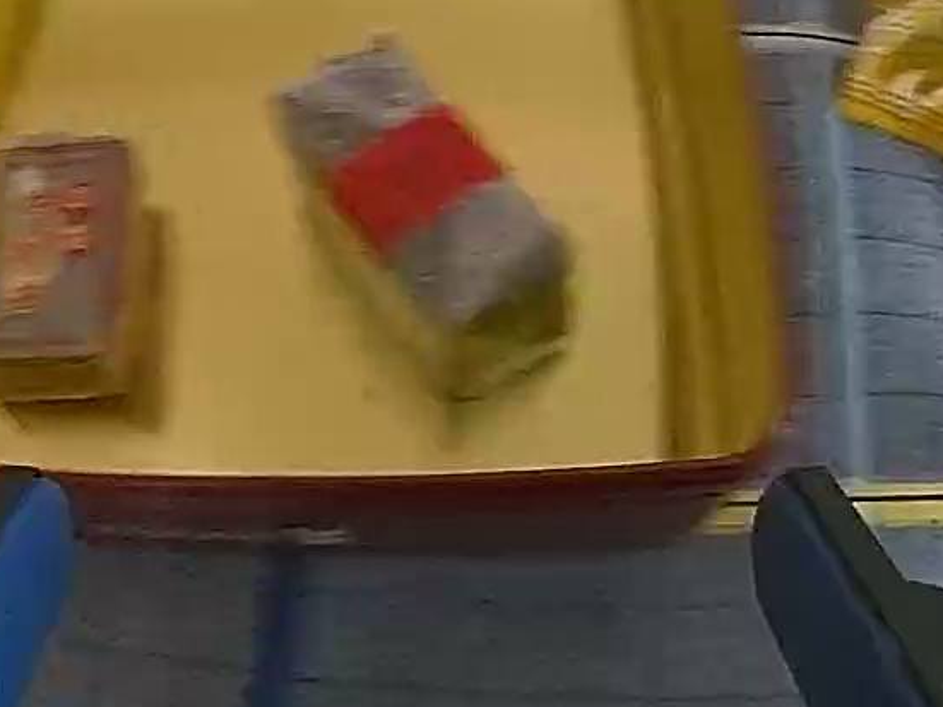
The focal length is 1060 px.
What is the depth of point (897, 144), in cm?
22.2
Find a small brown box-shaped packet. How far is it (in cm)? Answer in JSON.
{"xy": [59, 291], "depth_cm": 18.4}
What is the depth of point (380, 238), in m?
0.174
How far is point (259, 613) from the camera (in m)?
0.179
